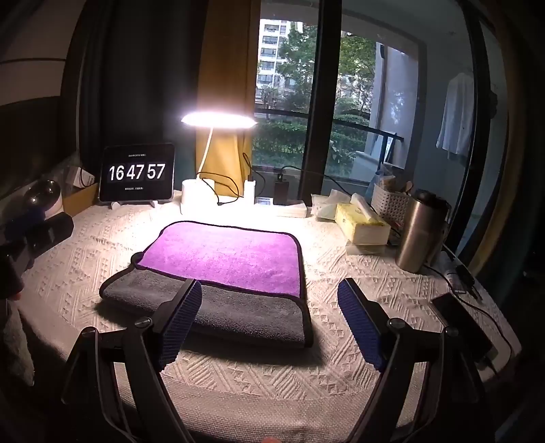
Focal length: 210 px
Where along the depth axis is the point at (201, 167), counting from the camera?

54.1 centimetres

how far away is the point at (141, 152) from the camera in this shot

52.9 centimetres

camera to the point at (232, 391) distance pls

16.4 centimetres

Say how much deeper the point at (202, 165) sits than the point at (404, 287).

21.5 centimetres

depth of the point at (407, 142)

184.5 centimetres

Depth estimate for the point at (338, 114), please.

236.8 centimetres

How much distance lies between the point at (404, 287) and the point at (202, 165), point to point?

56.1 centimetres

